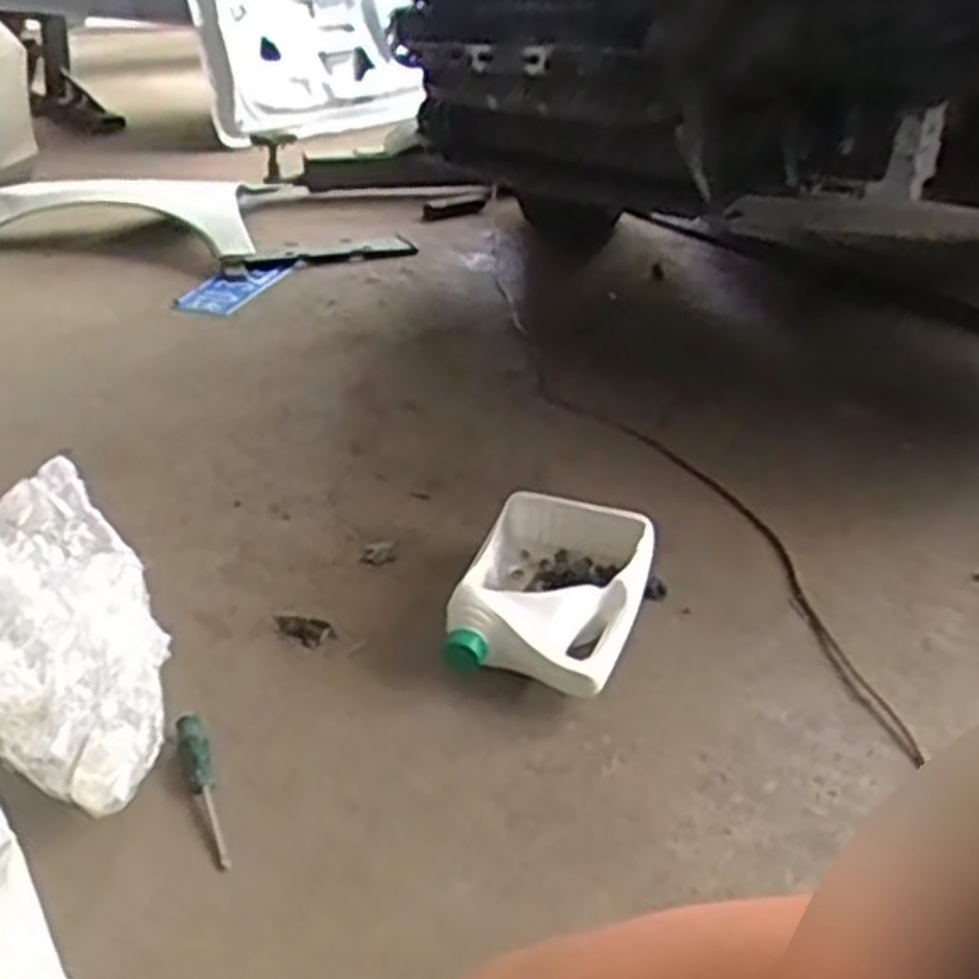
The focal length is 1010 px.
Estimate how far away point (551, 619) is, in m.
1.202
